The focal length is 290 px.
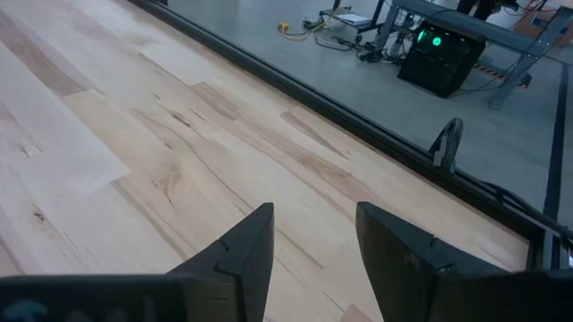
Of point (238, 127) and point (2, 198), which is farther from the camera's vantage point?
point (238, 127)

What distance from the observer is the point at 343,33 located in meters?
3.14

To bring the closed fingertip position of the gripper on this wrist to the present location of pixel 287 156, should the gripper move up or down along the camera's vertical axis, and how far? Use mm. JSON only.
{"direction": "up", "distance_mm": 25}

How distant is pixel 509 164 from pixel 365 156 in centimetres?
207.5

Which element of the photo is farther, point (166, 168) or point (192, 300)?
point (166, 168)

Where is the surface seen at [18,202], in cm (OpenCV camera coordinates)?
(-21.1, 3.2, 22.5)

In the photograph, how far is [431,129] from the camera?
80.54 inches

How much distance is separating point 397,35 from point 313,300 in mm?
3185

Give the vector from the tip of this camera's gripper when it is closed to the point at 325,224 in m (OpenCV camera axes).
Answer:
(0.024, 0.037, 0.153)

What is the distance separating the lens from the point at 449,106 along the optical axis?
2.33 meters

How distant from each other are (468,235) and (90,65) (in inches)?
19.27

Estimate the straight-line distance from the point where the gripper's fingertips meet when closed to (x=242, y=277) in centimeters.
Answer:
5.2

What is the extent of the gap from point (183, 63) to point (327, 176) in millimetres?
277

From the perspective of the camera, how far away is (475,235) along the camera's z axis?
281mm

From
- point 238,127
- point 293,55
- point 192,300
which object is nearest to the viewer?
point 192,300

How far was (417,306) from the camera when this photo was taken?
0.06 m

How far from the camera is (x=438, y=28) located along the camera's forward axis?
226.3 cm

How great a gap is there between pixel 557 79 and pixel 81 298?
453.2cm

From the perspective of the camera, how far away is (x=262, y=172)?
0.29 metres

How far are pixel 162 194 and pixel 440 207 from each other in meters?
0.27

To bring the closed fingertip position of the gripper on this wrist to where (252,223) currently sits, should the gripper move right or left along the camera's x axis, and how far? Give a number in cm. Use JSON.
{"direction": "left", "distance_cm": 2.1}

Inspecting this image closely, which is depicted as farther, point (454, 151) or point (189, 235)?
point (454, 151)

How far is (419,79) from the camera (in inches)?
98.43

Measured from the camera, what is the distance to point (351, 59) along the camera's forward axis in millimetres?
2688

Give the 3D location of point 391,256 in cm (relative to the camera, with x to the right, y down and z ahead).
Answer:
(2.7, 2.5, 7.6)

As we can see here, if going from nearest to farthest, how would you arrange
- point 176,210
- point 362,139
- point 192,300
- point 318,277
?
point 192,300, point 318,277, point 176,210, point 362,139

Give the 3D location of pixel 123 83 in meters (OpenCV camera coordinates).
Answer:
(-0.207, -0.099, 0.363)
